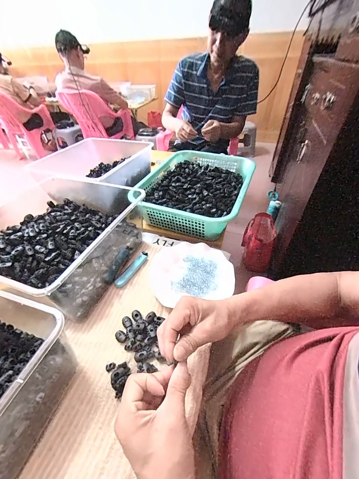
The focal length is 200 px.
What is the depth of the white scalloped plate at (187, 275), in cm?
46.9
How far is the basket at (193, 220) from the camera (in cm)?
65.2
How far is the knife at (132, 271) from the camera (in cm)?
48.1
